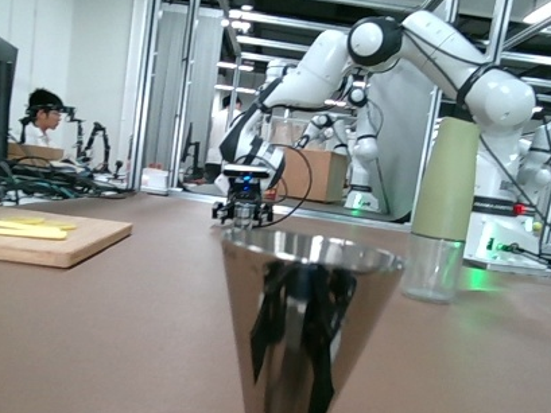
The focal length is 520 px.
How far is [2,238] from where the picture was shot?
23.09 inches

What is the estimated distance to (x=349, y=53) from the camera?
1.234 metres

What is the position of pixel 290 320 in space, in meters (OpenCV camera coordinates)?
(0.003, 0.025, 0.114)

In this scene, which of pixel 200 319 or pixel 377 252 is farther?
pixel 200 319

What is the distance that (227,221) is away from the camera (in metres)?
1.297

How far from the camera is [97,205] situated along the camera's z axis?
1283 millimetres

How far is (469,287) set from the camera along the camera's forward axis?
2.807 feet

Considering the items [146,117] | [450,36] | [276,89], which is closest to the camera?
[450,36]

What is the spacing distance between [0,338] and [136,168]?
162.4 cm

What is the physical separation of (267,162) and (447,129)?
0.654 metres

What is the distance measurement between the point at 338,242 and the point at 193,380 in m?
0.203

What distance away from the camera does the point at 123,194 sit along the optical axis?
1.756 m

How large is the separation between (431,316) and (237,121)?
837 millimetres

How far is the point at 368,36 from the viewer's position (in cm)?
118.1

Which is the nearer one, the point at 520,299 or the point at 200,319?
the point at 200,319

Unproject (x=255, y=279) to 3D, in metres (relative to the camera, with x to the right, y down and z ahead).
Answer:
(-0.005, 0.017, 0.117)

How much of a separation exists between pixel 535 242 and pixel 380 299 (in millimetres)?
1140

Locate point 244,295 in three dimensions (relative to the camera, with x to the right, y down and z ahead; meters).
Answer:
(-0.007, 0.021, 0.121)

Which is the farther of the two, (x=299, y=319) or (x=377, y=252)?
(x=377, y=252)

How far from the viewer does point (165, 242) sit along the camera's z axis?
2.766ft

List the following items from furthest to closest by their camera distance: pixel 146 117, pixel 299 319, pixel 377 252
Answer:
pixel 146 117, pixel 377 252, pixel 299 319

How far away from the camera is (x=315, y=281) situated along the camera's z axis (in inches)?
4.41

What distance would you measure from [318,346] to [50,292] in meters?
0.405
